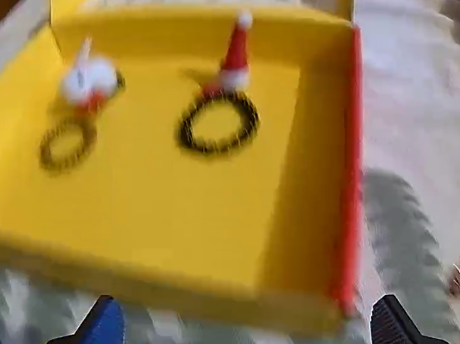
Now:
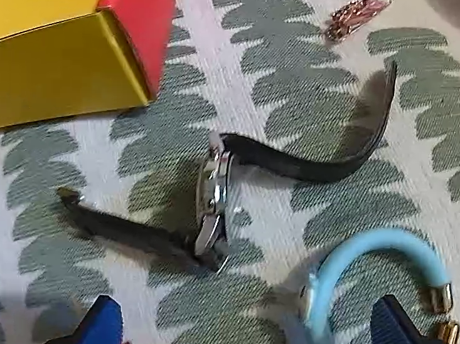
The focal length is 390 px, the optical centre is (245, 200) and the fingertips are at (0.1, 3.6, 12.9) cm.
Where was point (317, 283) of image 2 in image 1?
out of view
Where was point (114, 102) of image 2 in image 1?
[297, 329]
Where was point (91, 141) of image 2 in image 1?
out of view
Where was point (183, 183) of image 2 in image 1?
out of view
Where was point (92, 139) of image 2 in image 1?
out of view
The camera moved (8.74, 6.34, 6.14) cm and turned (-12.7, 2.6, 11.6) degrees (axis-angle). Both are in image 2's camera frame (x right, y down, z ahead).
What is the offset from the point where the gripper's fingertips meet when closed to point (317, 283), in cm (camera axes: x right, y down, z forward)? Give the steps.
Match in image 1: out of view, so can't triangulate
Estimated depth ≈ 12.4 cm
Right of the camera = (x − centre x) × depth ÷ focal length = (317 − 245) × 12.4 ÷ 390 = 2.3 cm
Down from the camera = (y − centre y) × depth ÷ focal length = (283 − 200) × 12.4 ÷ 390 = 2.6 cm
From the fingertips = (right, down, depth) − fingertips = (2.3, 2.6, 12.4) − (0.1, 3.6, 12.9) = (2.2, -1.0, -0.5) cm
Between the fingers? maybe
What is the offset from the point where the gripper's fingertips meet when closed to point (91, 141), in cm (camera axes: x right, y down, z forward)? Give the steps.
Match in image 1: out of view, so can't triangulate
Estimated depth ≈ 16.3 cm
Right of the camera ≈ -6.9 cm
Down from the camera ≈ -2.7 cm
From the fingertips = (right, down, depth) − fingertips = (-6.9, -2.7, 16.3) − (0.1, 3.6, 12.9) = (-7.0, -6.3, 3.4) cm
Between the fingers? no
